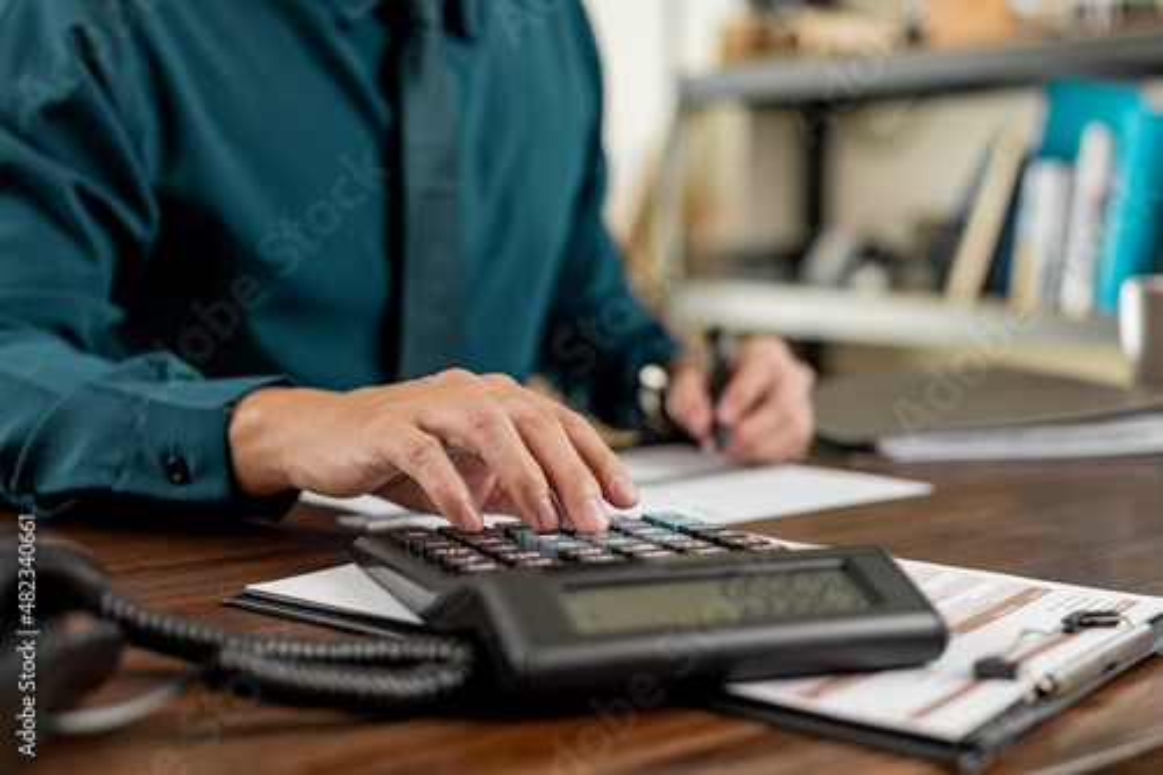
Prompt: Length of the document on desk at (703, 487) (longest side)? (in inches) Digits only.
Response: 11.6

